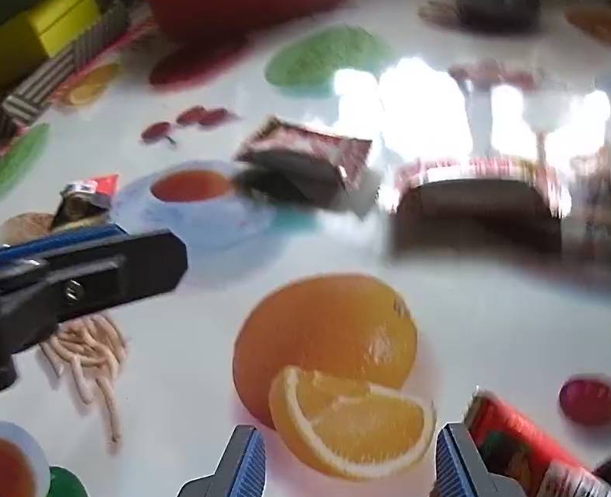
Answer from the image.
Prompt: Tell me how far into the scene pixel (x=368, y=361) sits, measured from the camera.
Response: Approximately 15 cm.

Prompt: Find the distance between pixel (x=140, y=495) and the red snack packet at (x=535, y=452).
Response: Approximately 13 cm.

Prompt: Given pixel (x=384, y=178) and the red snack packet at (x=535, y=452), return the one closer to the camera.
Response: The red snack packet at (x=535, y=452).

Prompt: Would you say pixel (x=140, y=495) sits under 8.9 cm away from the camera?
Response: No.

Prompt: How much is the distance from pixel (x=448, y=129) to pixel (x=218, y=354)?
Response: Approximately 15 cm.

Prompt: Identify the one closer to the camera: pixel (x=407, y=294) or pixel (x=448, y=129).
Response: Pixel (x=407, y=294).

